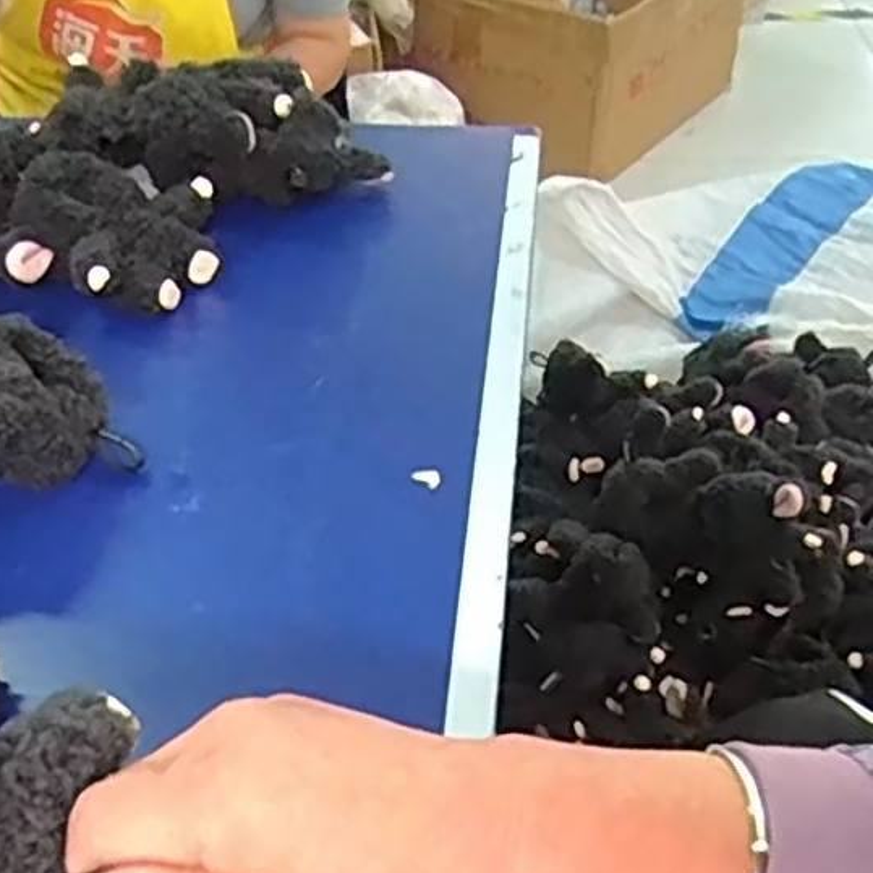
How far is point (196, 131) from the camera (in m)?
0.656
